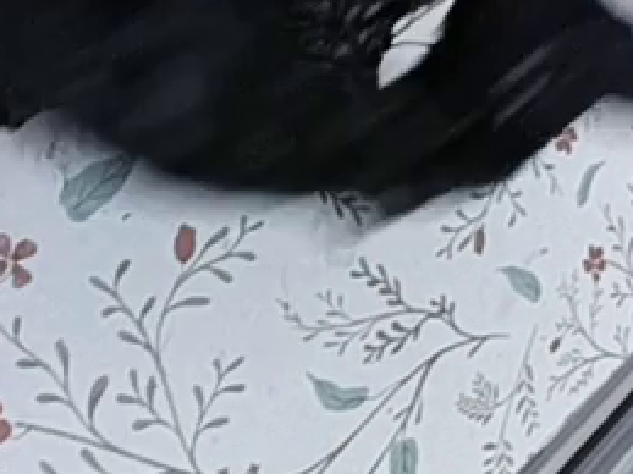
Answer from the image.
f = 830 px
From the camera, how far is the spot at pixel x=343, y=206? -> 0.285 metres
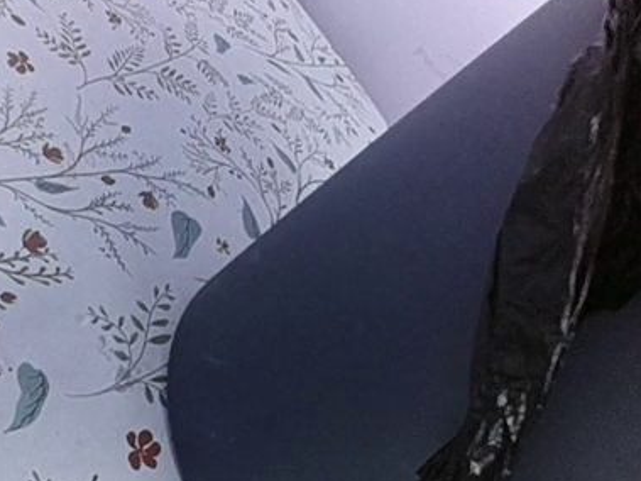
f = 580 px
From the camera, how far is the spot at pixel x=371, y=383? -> 0.144 metres
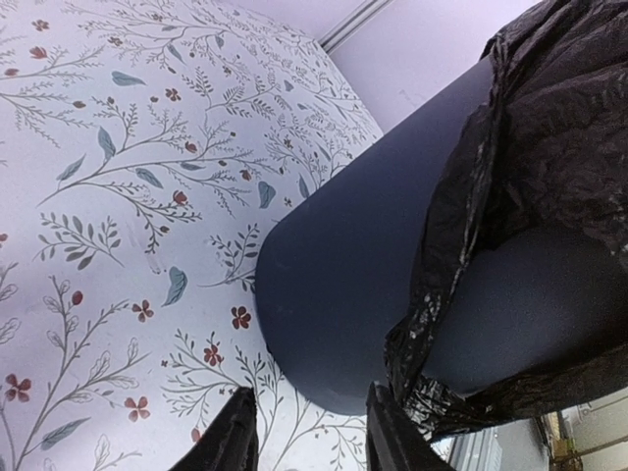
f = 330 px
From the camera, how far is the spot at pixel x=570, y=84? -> 0.087 metres
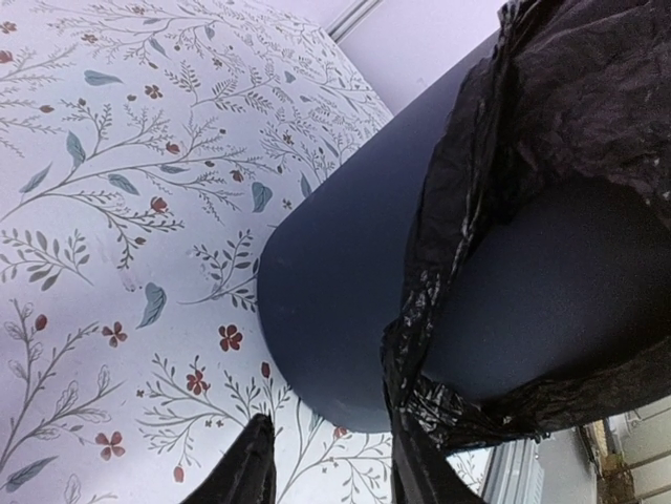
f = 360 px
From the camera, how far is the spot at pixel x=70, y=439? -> 0.112 metres
